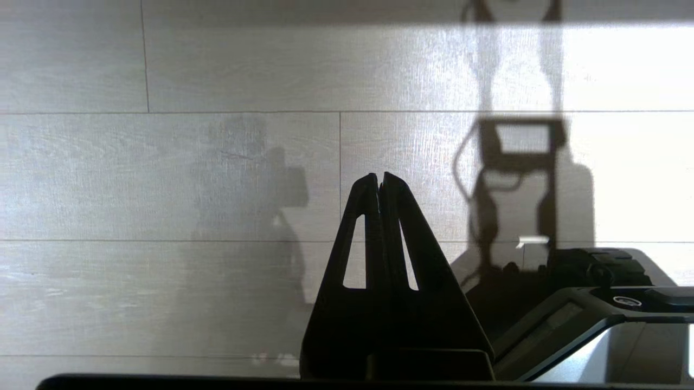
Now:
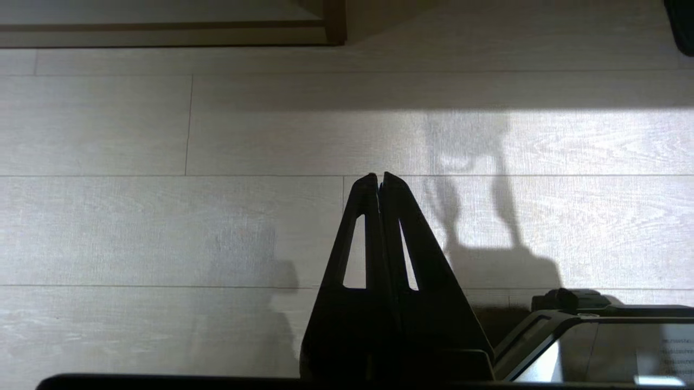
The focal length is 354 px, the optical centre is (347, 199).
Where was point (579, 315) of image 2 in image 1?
[619, 305]
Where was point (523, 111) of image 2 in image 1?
[570, 26]
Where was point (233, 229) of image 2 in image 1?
[213, 177]
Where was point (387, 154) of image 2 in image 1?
[394, 84]
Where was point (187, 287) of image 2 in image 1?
[169, 241]
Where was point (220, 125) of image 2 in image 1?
[184, 47]
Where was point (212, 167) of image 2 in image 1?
[180, 102]
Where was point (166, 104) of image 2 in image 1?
[111, 17]
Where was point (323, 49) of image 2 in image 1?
out of view
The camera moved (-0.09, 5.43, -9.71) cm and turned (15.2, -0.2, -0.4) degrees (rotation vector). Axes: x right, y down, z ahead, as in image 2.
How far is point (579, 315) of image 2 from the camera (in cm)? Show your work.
Same point in image 1: (619, 305)
Lens distortion: small
Without the rotation = (619, 305) rotated by (-15.2, 0.2, 0.4) degrees = (655, 422)
Parallax in y = 422 - 315 = 107 px
Pixels from centre = 422 - 199 = 223 px
Depth = (focal length * move down - pixels from centre * move ahead) / parallax = (354 * 5.43 - 223 * (-9.71)) / 107 = (1922.22 - (-2165.33)) / 107 = 4087.55 / 107 = 38.2 cm
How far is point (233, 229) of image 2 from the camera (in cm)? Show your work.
Same point in image 1: (213, 177)
Lens distortion: small
Without the rotation = (213, 177) rotated by (-15.2, 0.2, 0.4) degrees = (212, 271)
Parallax in y = 271 - 229 = 42 px
Pixels from centre = 271 - 199 = 72 px
Depth = (focal length * move down - pixels from centre * move ahead) / parallax = (354 * 5.43 - 72 * (-9.71)) / 42 = (1922.22 - (-699.12)) / 42 = 2621.34 / 42 = 62.4 cm
